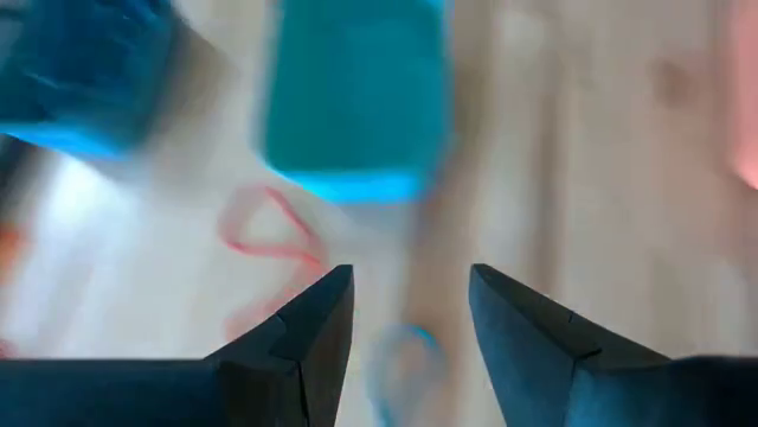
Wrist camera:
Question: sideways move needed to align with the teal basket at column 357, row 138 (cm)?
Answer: Best guess: 2.7 centimetres left.

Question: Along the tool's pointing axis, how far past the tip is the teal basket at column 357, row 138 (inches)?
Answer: 6.4 inches.

